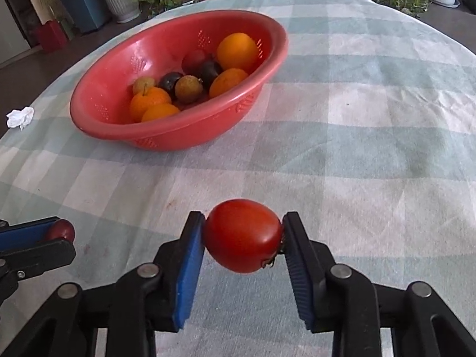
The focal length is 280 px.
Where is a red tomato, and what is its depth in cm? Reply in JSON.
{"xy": [240, 232], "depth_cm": 10.3}
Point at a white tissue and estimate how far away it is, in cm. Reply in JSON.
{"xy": [17, 118], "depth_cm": 30.5}
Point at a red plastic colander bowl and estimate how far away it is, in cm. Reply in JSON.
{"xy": [155, 51], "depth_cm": 28.8}
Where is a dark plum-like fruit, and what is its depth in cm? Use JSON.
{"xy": [168, 81], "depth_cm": 25.7}
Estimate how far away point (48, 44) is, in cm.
211.8
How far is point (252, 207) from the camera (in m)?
0.109
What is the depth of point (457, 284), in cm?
10.8
